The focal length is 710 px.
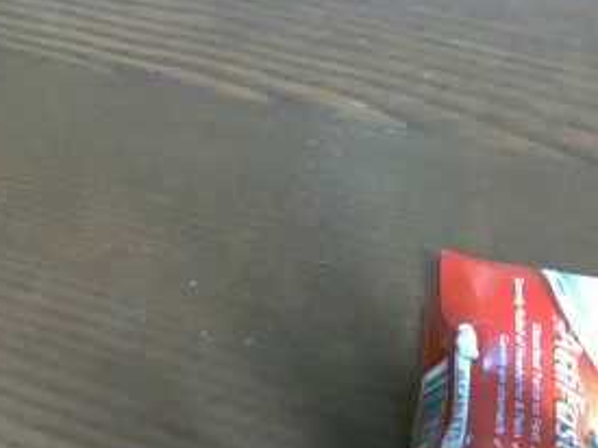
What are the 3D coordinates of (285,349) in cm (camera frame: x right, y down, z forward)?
(-0.4, 4.3, 24.0)

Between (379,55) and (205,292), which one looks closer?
(205,292)

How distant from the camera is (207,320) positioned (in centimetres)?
24.6

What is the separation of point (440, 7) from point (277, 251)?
0.588 feet

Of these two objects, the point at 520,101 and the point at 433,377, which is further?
the point at 520,101

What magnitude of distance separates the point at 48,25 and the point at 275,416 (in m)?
0.23

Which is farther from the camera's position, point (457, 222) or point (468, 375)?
point (457, 222)

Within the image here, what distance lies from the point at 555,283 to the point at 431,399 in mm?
54

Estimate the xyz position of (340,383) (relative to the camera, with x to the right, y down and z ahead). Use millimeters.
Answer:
(14, 53, 232)

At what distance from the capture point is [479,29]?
0.36m

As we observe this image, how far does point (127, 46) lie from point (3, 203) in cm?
10.4

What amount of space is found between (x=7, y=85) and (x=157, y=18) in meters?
0.08

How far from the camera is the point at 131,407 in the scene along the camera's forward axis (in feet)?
0.74

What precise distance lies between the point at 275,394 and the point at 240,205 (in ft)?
0.27

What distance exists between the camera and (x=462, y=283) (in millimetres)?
219

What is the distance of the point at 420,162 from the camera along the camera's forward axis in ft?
0.97

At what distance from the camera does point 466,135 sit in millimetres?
307

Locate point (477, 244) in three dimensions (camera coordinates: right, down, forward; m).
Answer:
(0.069, 0.008, 0.269)

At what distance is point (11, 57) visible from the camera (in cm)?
33.4

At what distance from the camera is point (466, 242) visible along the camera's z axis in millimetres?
270

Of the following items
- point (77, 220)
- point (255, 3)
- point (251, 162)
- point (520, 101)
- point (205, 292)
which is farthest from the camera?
point (255, 3)

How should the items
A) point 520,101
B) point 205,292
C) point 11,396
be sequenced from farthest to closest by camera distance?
point 520,101, point 205,292, point 11,396

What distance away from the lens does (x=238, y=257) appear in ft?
0.86
